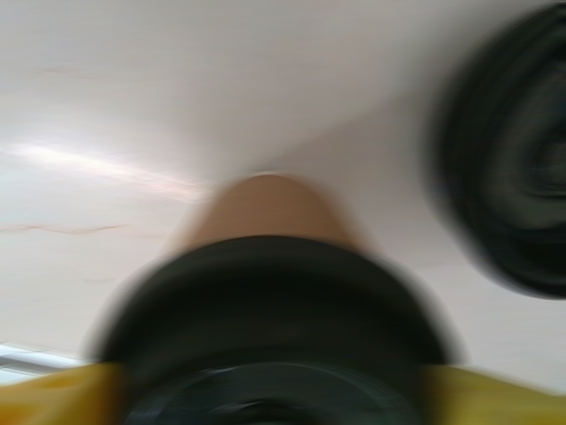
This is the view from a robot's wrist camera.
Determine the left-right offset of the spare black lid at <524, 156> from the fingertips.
8.3 centimetres right

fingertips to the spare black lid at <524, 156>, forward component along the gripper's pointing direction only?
6.1 centimetres

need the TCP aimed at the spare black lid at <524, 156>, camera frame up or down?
Up

